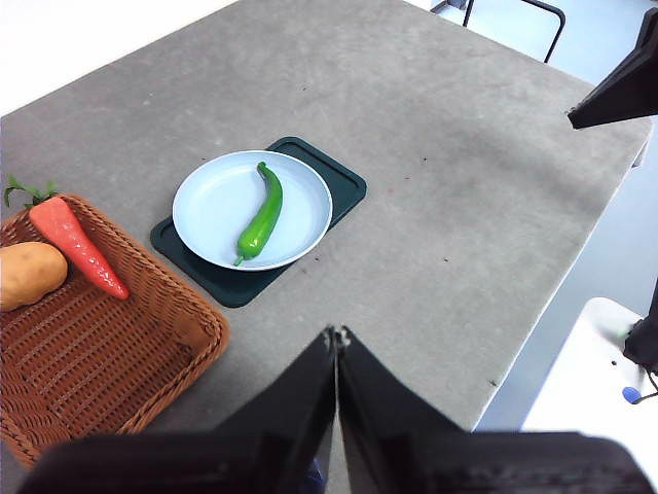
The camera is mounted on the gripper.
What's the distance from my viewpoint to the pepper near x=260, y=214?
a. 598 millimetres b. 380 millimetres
a.
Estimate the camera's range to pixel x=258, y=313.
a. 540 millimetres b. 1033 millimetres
a.
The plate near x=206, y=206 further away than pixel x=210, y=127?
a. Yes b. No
b.
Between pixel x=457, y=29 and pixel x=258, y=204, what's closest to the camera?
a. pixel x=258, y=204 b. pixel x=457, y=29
a.
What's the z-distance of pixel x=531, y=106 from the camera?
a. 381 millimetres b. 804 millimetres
b.
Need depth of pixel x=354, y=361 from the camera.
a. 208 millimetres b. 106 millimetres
b.
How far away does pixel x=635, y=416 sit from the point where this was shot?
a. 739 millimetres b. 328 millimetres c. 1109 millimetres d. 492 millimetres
d.
